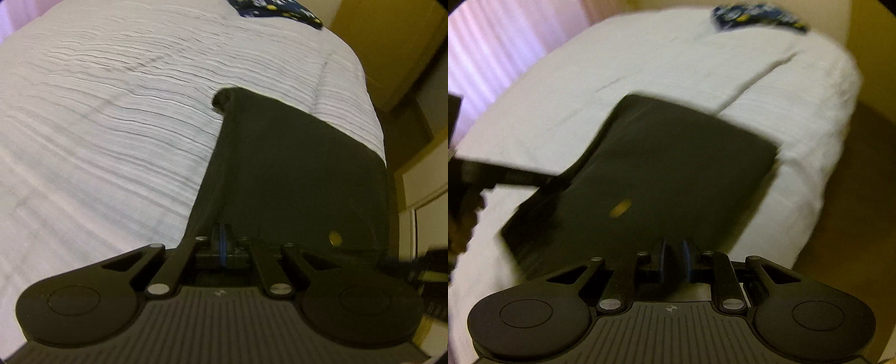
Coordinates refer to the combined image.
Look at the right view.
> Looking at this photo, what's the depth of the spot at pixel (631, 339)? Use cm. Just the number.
4.4
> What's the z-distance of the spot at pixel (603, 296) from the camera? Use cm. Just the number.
6.3
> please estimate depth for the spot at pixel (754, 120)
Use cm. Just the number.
26.0
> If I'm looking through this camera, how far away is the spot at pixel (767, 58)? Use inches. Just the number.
14.0
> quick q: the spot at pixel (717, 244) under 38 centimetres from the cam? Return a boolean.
true
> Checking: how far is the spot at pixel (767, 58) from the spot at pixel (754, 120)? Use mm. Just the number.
244
